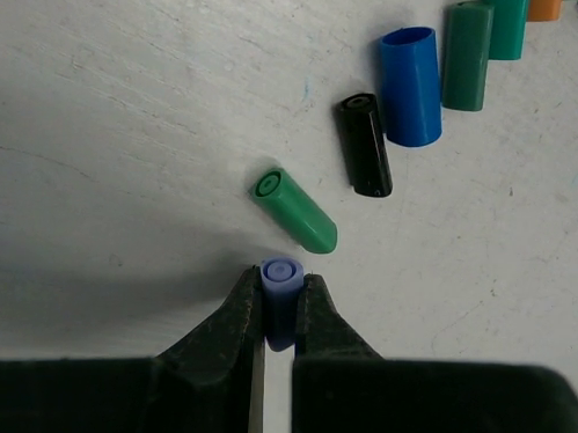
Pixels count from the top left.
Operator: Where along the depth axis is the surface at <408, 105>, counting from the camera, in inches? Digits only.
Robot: 5.1
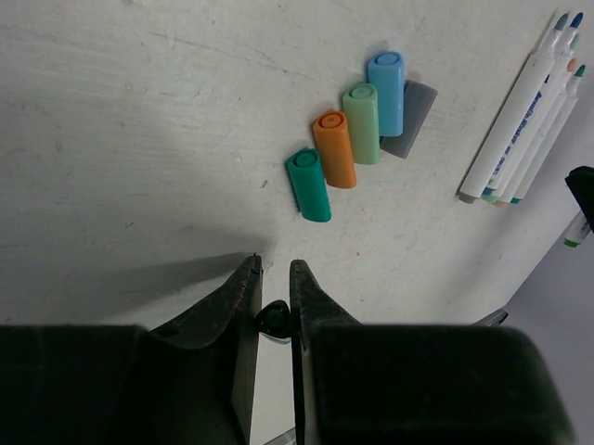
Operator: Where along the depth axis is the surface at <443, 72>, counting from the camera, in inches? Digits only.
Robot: 6.3
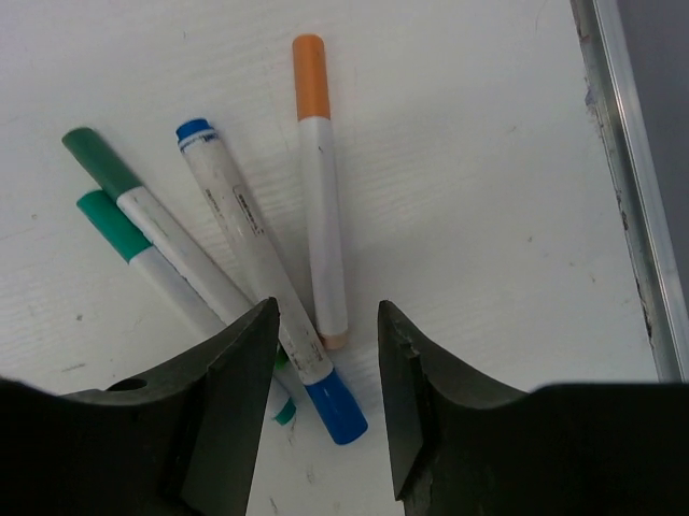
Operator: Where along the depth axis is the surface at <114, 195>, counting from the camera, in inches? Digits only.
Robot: 6.4
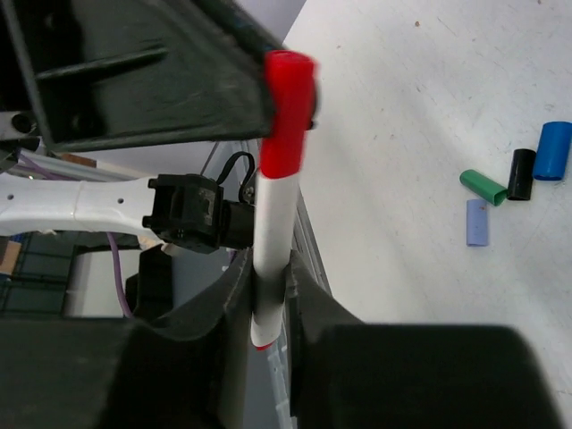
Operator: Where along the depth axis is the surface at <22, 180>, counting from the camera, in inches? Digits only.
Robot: 15.5
